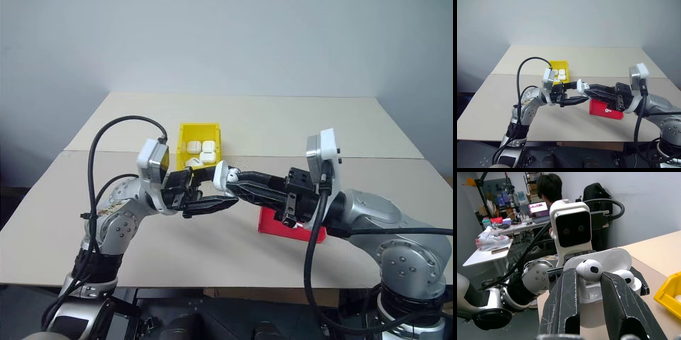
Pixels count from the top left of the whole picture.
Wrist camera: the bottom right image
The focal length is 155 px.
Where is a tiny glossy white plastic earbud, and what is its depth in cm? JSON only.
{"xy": [588, 269], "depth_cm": 9.6}
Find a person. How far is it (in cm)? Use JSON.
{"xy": [548, 188], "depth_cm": 122.0}
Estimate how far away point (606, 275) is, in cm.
8.8
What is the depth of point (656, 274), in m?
0.465
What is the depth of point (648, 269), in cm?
49.8
